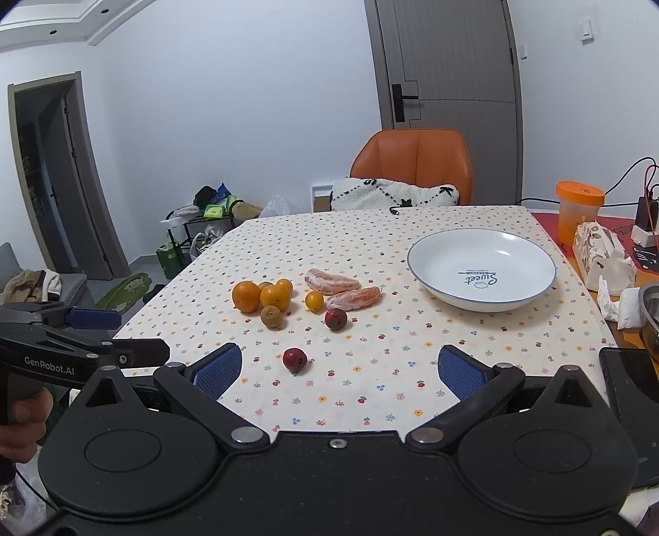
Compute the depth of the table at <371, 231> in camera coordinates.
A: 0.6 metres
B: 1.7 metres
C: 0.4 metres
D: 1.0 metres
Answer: A
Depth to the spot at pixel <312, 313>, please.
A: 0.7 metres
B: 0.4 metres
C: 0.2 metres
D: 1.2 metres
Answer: B
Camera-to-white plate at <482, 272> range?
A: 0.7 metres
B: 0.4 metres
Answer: B
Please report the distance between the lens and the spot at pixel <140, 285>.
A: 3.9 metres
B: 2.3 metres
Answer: B
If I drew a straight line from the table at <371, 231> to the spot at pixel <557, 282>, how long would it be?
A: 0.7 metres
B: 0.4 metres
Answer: B
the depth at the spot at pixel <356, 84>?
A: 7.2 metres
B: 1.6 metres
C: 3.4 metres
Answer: B
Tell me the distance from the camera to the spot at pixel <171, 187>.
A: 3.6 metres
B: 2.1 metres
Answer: B
